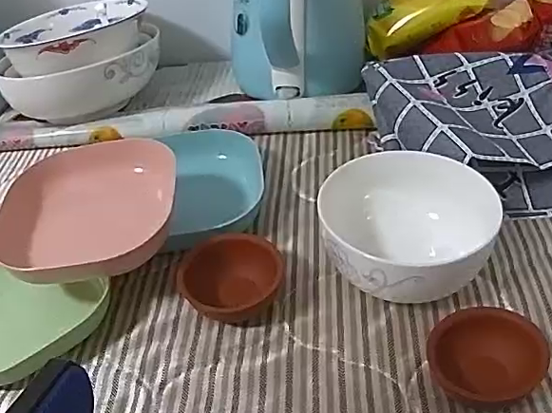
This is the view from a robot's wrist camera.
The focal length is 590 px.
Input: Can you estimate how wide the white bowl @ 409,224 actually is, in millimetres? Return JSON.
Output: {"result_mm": 120}
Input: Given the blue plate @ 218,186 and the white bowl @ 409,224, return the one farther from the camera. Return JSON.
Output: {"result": "blue plate"}
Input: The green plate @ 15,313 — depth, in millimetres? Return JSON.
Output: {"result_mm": 382}
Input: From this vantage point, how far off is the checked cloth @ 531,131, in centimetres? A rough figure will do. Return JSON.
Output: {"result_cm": 50}
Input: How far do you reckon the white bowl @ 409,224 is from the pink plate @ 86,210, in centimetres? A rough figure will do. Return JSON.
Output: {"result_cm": 25}
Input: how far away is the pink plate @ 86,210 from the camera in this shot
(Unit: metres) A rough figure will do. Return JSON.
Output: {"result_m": 0.43}
